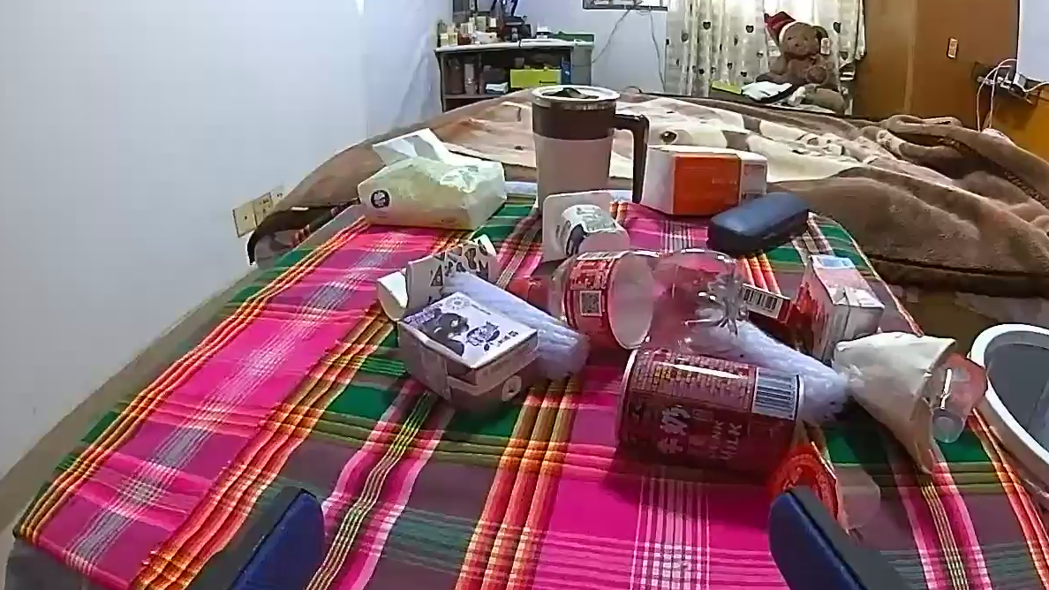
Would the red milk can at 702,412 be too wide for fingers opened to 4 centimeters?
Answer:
Yes.
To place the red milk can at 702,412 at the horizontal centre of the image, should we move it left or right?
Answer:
Left.
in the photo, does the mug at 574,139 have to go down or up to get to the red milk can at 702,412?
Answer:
Down.
